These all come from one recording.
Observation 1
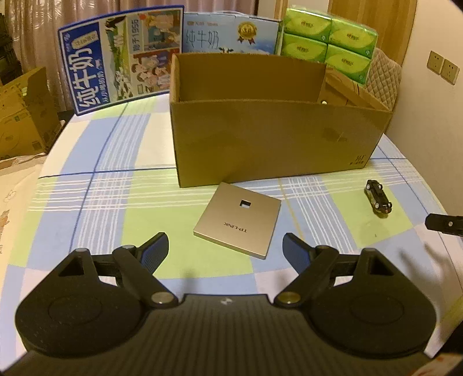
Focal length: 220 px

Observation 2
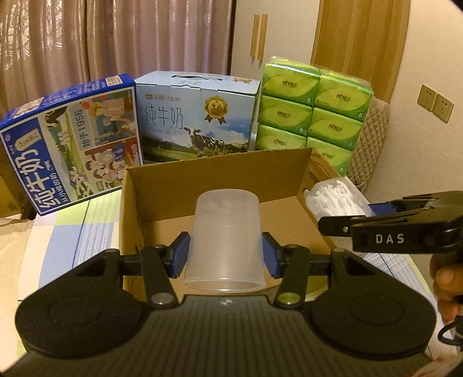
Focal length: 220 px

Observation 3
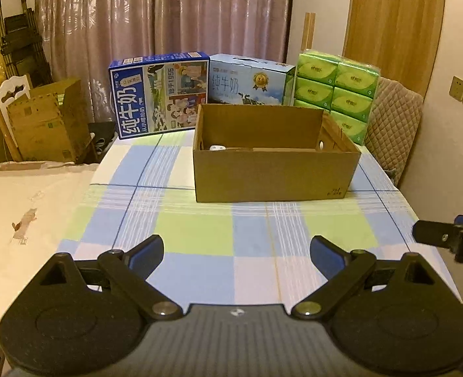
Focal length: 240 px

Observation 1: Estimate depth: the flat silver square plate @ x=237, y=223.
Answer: 0.249 meters
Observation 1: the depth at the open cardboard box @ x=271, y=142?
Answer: 0.259 meters
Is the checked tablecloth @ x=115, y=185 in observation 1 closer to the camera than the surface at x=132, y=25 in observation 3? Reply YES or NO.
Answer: YES
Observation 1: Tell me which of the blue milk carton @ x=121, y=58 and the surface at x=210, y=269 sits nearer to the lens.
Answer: the surface at x=210, y=269
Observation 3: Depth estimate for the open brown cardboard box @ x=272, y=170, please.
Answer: 0.454 meters
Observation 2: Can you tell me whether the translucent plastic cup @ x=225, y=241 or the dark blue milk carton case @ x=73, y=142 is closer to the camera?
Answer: the translucent plastic cup
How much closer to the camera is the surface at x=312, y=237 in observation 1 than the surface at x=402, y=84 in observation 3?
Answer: 0.538 meters
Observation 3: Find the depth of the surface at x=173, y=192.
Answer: 0.524 meters
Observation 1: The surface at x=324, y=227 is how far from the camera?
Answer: 0.262 meters
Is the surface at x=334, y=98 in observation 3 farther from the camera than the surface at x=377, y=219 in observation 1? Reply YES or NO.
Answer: YES
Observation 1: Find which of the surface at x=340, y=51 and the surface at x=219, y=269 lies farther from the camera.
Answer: the surface at x=340, y=51
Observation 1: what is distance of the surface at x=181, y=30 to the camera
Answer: 0.388 meters
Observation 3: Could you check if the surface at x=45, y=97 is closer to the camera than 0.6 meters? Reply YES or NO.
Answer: NO
